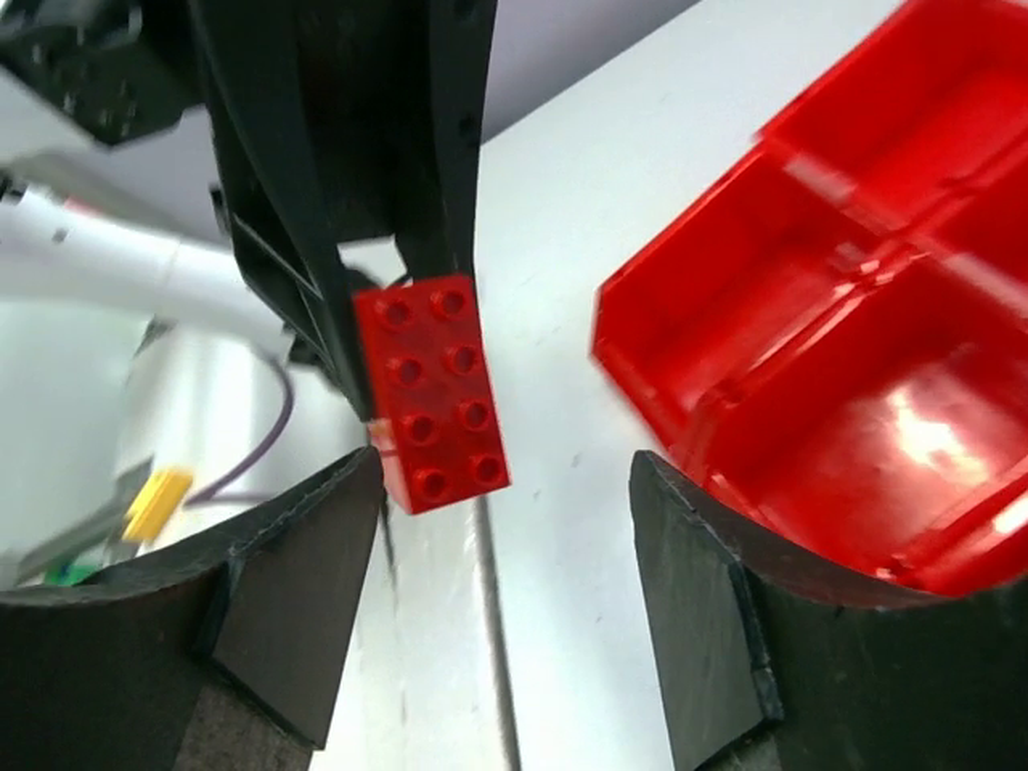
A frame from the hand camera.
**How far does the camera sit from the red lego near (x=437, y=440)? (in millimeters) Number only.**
179

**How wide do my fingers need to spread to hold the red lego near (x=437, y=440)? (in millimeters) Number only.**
34

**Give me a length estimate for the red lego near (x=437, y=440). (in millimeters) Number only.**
62

